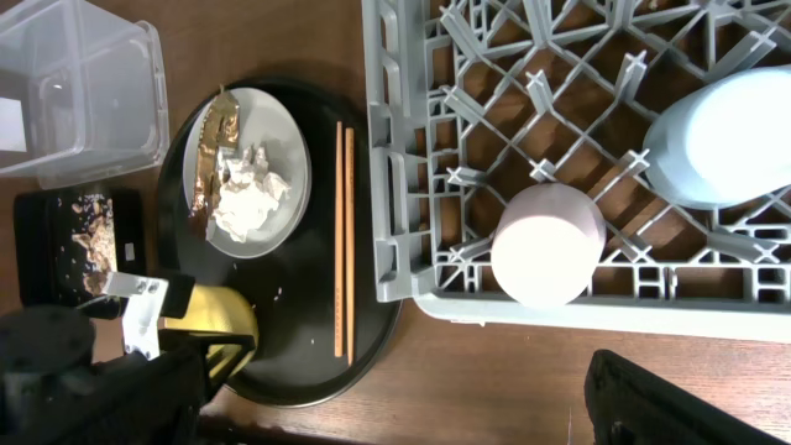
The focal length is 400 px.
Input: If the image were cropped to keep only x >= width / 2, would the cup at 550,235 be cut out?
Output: No.
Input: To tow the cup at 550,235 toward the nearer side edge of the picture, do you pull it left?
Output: No.
